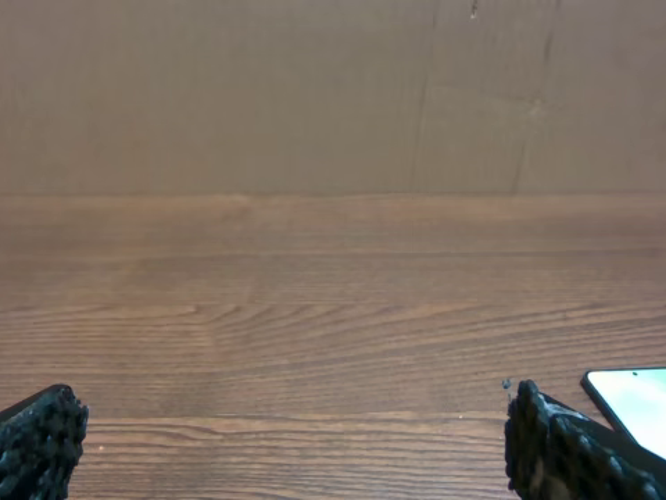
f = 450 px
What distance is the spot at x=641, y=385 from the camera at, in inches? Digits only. 13.0
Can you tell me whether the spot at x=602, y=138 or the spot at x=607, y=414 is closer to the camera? spot at x=607, y=414
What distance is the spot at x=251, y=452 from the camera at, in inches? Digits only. 10.9
